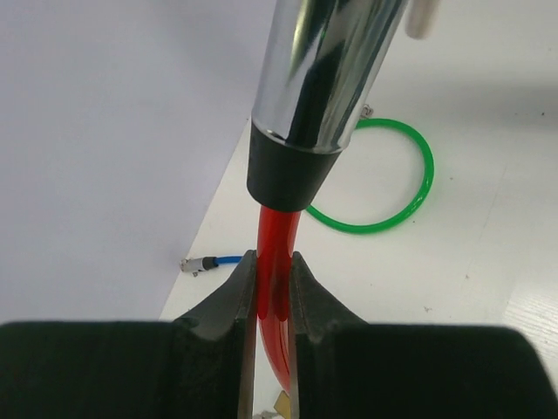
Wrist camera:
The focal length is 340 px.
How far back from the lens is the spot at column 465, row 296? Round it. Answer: Approximately 40 centimeters.
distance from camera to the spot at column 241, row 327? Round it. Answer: Approximately 7 centimeters.
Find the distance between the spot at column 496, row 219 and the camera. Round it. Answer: Approximately 40 centimeters.
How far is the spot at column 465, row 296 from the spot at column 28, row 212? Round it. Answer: Approximately 56 centimeters.
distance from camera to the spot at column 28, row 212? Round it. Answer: Approximately 43 centimeters.
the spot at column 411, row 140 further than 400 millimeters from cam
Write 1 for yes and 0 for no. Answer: 1
